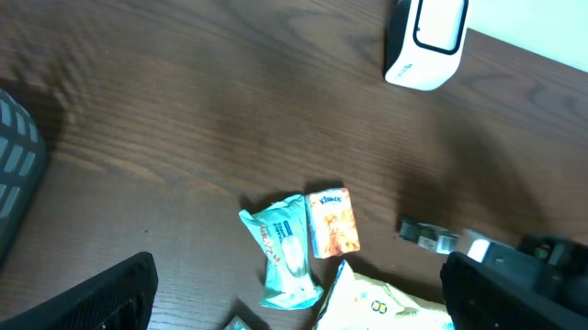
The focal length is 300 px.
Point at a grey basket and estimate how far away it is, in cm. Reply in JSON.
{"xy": [23, 150], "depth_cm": 24.0}
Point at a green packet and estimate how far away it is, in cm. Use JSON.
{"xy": [277, 225], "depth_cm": 31.6}
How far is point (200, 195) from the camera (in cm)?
33.5
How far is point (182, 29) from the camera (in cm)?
36.6
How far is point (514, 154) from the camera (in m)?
0.474
